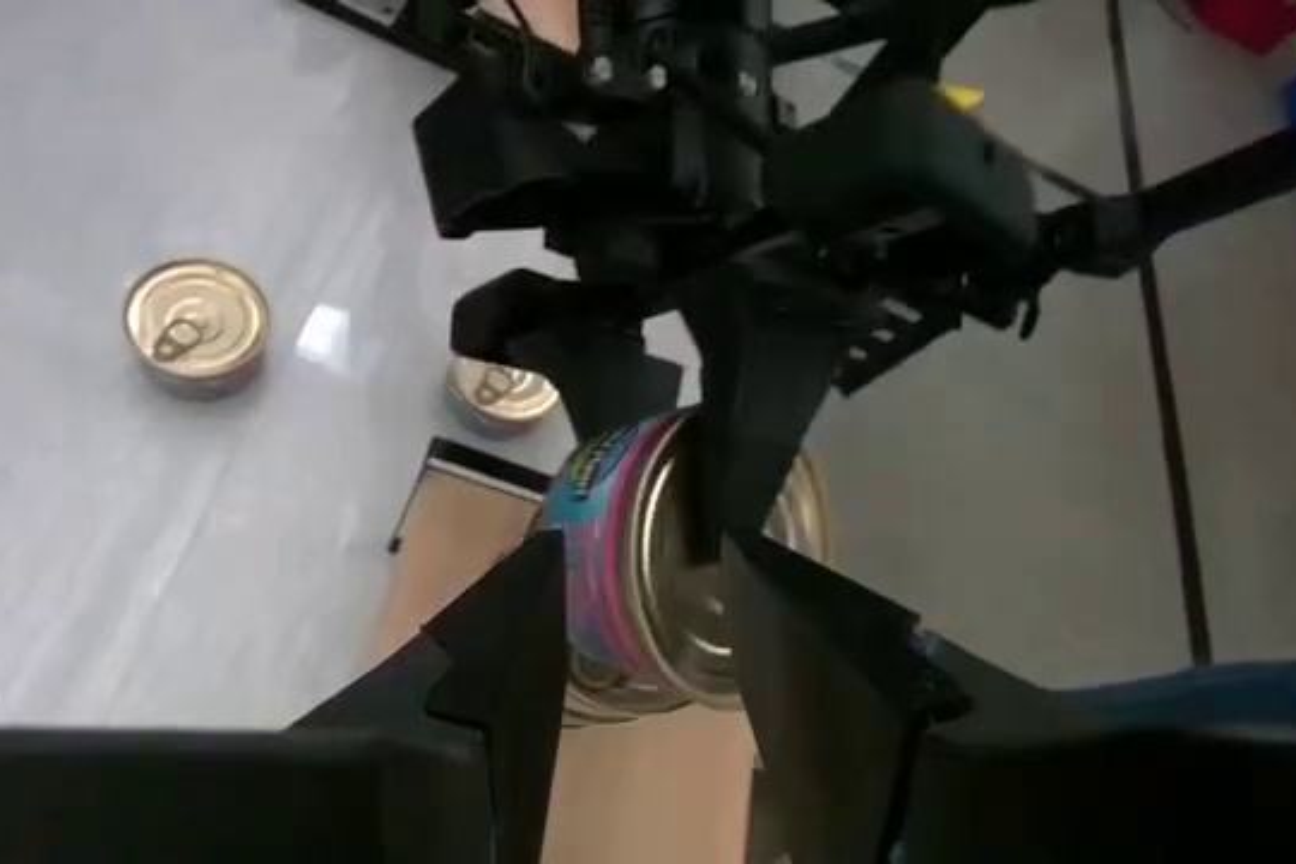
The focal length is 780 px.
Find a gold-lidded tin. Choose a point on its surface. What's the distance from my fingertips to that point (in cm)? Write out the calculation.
Where the fingertips would meet: at (639, 575), depth ≈ 11.0 cm
Gold-lidded tin: at (195, 308), depth ≈ 49.2 cm
Forward = object depth - fingertip depth = 49.2 - 11.0 = 38.2 cm
Right of the fingertips ≈ -24.6 cm
Down from the fingertips ≈ -10.2 cm
Straight-line distance = √(forward² + right² + down²) = √(38.2² + (-24.6)² + (-10.2)²) = 46.6 cm
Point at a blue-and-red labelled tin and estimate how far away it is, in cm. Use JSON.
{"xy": [649, 625], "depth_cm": 18.4}
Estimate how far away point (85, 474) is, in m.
0.47
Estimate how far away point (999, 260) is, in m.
0.19
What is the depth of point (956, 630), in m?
1.67
